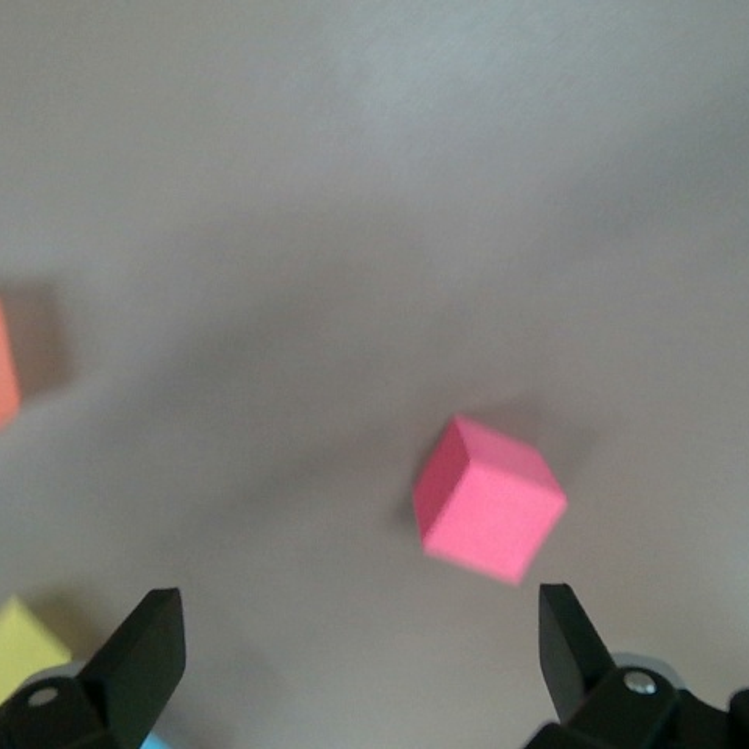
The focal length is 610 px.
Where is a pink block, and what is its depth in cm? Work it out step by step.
Position in the image: (489, 498)
Endpoints: (424, 472), (547, 534)
Size in the image = sqrt((547 - 424)^2 + (534 - 472)^2) = 138 px
True size: about 8.1 cm
Distance = focal length * true size / size in the image = 610 * 8.1 / 138 = 35.8 cm
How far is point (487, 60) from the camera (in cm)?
30.5
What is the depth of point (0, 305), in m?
0.330
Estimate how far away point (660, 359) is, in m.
0.371
